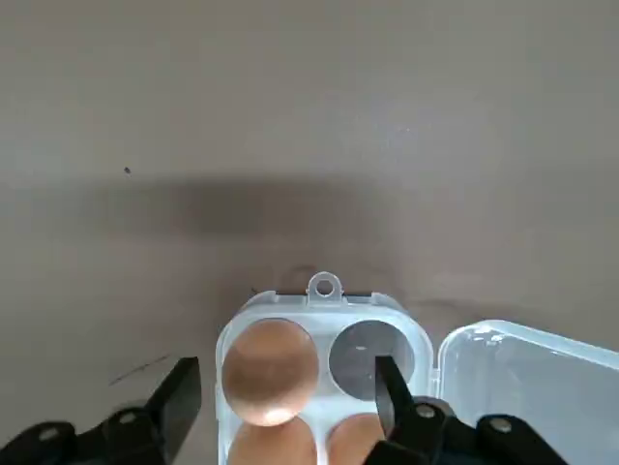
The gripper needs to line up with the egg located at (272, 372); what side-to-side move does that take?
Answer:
left 0.8 cm
